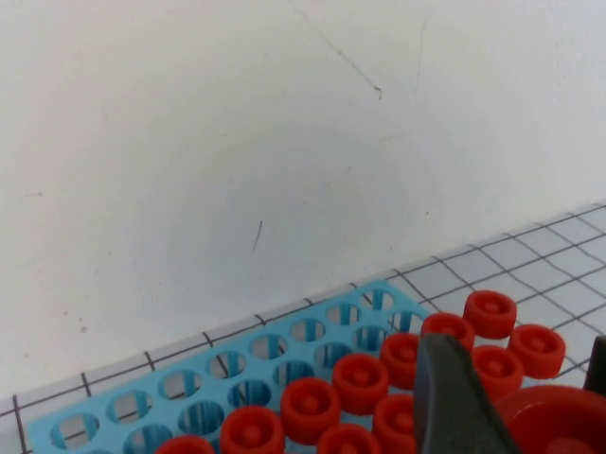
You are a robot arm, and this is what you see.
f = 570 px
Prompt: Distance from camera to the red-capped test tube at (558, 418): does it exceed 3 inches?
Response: Yes.

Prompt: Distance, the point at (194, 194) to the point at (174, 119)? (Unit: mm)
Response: 59 millimetres.

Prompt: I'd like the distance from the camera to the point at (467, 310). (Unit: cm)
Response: 34.8 centimetres.

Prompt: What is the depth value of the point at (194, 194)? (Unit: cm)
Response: 42.3 centimetres.

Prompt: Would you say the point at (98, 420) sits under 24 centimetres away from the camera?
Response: No.

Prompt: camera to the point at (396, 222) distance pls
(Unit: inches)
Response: 21.3 inches.

